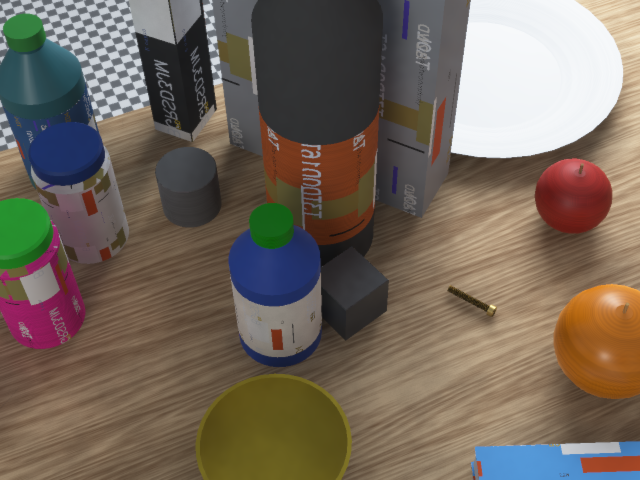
Query: Before I do anything, I need to know how wide the bottle @ <276, 288> is. (Unit: cm) A rough figure will do. Return JSON.
Result: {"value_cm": 6}
Query: Before I do anything, I need to know how wide the cube @ <352, 293> is. (Unit: cm) A rough figure will do. Return JSON.
Result: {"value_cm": 6}
Query: Before I do anything, I need to know how wide the cylinder is. (Unit: cm) A rough figure will do. Return JSON.
Result: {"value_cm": 5}
Query: Of the cylinder and the jar @ <36, 278>, which is a longer way from the camera? Return JSON.
Result: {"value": "cylinder"}
Query: In this picture, how far from the camera is the cube @ <352, 293> in cm? A rough figure will do. Return JSON.
Result: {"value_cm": 76}
Query: From the camera, how far is the bottle @ <276, 288> in cm? A rough figure will do. Return JSON.
Result: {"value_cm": 69}
